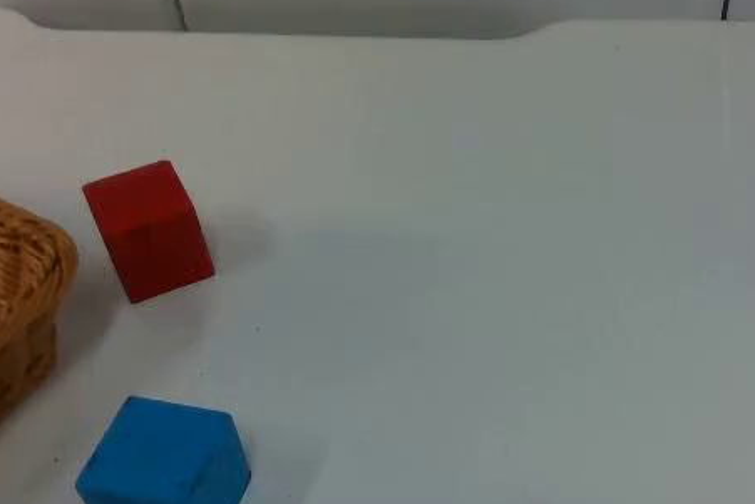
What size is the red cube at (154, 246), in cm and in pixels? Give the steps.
Real span ~ 6.6 cm
Endpoints: (128, 171), (170, 289)
Apparent span = sqrt((170 - 128)**2 + (289 - 171)**2) = 125 px
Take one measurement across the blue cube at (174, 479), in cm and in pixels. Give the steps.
Real span ~ 7.0 cm
Endpoints: (87, 463), (243, 493)
Apparent span = sqrt((243 - 87)**2 + (493 - 463)**2) = 159 px
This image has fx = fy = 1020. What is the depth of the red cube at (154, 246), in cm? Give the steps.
Depth = focal length * real span / apparent span = 1020 * 6.6 / 125 = 53.9 cm
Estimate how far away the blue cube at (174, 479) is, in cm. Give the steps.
Depth = focal length * real span / apparent span = 1020 * 7.0 / 159 = 44.9 cm
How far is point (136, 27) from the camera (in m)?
0.776
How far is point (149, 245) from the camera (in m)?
0.538
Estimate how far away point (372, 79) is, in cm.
69.3
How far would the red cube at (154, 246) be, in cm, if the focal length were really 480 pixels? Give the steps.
Depth = focal length * real span / apparent span = 480 * 6.6 / 125 = 25.3 cm
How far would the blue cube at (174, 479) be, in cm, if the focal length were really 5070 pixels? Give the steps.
Depth = focal length * real span / apparent span = 5070 * 7.0 / 159 = 223.2 cm
